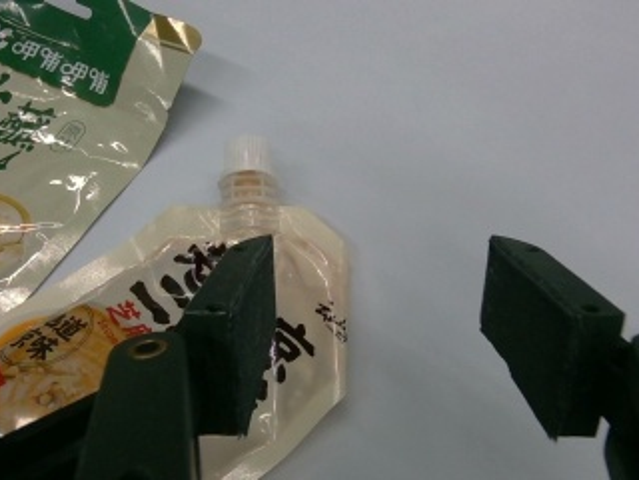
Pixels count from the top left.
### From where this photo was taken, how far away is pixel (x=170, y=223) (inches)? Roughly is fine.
That's 7in.

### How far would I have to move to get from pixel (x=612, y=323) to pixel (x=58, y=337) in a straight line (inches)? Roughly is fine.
Around 6in.

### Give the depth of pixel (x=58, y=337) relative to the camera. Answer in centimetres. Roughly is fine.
13cm.

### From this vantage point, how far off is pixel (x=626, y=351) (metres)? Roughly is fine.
Maybe 0.07m.

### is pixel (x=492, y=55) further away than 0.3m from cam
nope

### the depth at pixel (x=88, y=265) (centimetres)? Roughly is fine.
Depth: 16cm.

